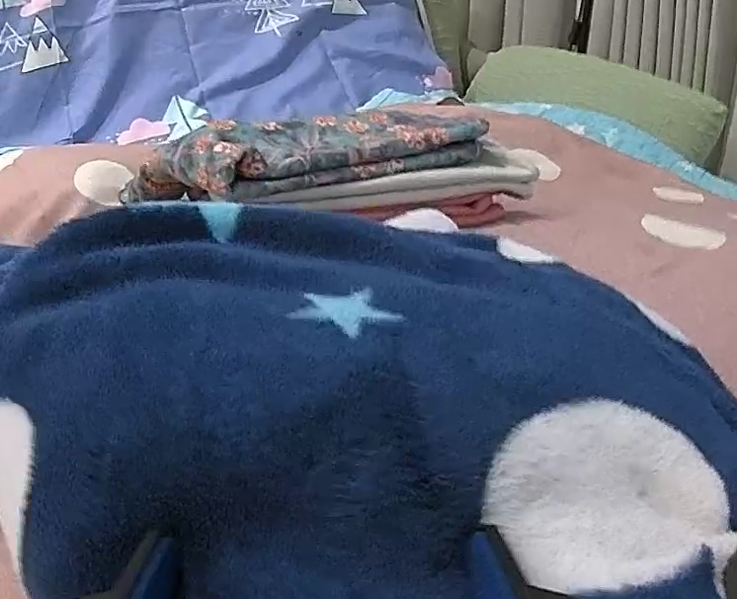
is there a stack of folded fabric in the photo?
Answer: yes, there's a stack of folded fabric lying on the bed.
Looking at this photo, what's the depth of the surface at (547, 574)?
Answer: About 103 millimeters.
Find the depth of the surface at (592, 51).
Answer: About 1211 millimeters.
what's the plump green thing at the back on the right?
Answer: a green pillow
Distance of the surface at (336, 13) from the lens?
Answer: About 1123 millimeters.
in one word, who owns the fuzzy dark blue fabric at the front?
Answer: can't tell from a photo
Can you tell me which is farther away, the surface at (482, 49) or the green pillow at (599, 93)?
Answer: The surface at (482, 49).
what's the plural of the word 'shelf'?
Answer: the plural of 'shelf' is 'shelves'.
